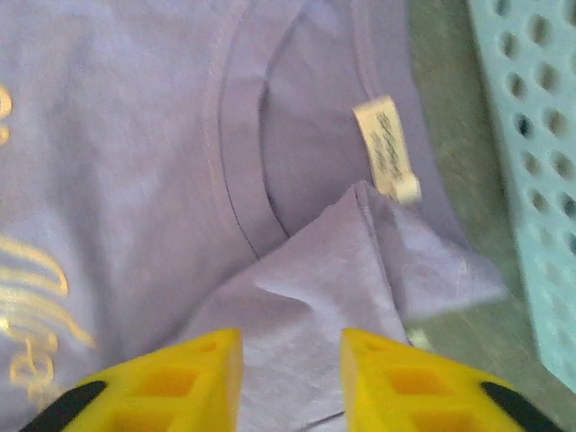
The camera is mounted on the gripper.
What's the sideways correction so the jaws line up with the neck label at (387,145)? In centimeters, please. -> 4.0 right
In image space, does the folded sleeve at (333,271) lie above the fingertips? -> yes
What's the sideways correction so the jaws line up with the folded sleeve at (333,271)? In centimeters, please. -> 1.6 right
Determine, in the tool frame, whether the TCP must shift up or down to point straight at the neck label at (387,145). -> up
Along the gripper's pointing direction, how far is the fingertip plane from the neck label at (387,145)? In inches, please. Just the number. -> 3.1
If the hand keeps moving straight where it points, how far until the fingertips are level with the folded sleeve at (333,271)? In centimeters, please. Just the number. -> 4.4
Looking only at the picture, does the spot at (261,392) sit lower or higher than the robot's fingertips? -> lower
